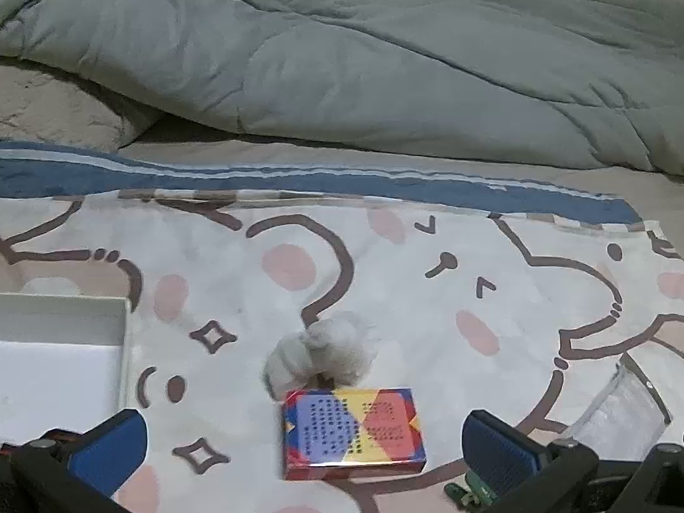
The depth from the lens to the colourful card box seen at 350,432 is 306 millimetres.
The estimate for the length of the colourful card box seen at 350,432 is 92 millimetres.
